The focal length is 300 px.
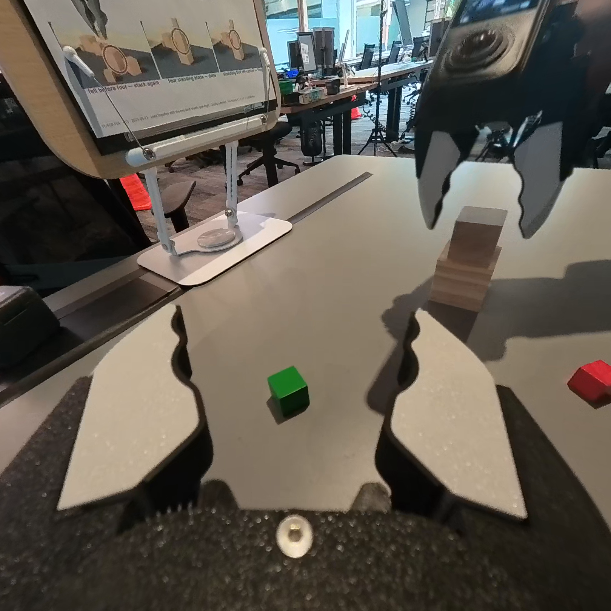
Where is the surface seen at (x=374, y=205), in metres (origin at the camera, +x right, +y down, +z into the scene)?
(0.127, -0.182, 0.582)

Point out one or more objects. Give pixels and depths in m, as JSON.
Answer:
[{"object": "small green cube", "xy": [288, 390], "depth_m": 0.231}, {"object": "black box", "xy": [2, 325], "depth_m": 0.300}, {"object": "instruction sheet", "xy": [147, 63], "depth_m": 0.333}, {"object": "grey table", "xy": [308, 263], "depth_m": 0.434}, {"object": "red cube", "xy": [596, 382], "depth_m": 0.223}]

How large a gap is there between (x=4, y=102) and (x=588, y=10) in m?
0.78

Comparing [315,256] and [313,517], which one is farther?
[315,256]

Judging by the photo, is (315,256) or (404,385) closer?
(404,385)

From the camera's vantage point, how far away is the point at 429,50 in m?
3.71

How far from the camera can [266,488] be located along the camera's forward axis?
7.76 inches

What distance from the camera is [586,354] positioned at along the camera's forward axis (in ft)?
0.87

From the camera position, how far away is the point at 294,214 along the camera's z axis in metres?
0.58

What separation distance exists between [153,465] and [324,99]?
8.916ft

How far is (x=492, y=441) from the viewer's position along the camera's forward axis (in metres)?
0.07

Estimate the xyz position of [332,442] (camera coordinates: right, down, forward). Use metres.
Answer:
(0.020, 0.103, 0.220)

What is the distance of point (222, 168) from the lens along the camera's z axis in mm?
3980

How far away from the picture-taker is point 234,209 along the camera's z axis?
21.59 inches

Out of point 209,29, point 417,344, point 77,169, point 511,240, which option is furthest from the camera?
point 511,240

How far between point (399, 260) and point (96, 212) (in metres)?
0.69

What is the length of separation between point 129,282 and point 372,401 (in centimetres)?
37.9

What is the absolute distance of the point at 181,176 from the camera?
387.0 centimetres
